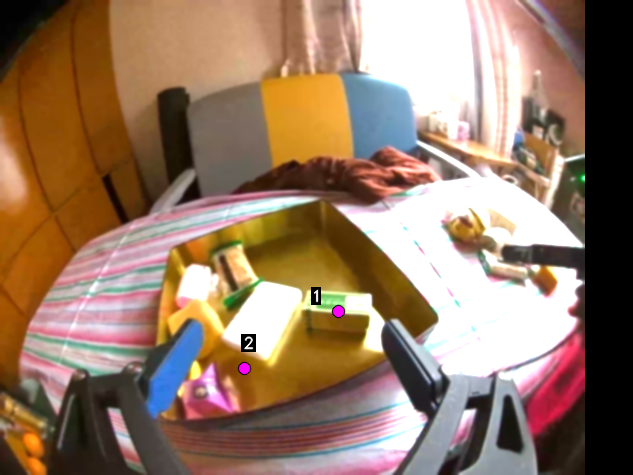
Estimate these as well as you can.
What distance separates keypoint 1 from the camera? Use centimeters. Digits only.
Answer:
22.1
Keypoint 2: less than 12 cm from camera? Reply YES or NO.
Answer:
NO.
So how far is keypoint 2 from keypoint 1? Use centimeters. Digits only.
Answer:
11.9
